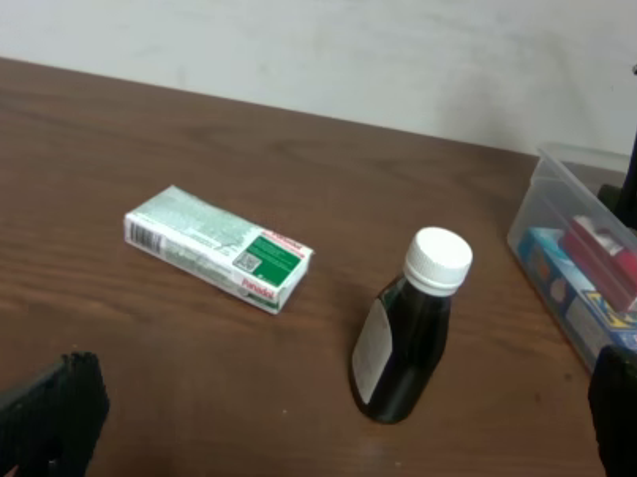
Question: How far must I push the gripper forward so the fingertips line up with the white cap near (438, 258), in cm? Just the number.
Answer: 13.3

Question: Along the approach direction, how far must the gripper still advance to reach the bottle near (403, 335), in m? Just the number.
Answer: 0.130

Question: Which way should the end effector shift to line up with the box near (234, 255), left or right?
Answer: left

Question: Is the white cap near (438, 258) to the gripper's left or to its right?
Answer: right

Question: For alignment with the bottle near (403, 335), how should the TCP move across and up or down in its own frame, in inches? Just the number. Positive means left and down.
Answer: -1.4, 4.2

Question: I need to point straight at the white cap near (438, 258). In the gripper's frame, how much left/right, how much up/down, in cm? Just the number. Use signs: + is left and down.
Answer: -4.9, 6.2

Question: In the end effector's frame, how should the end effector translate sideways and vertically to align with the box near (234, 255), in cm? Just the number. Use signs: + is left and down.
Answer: 6.5, 11.0

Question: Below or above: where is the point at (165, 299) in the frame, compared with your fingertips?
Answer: above

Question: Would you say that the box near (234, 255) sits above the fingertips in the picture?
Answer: yes

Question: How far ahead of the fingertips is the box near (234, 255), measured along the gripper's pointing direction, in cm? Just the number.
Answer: 21.1

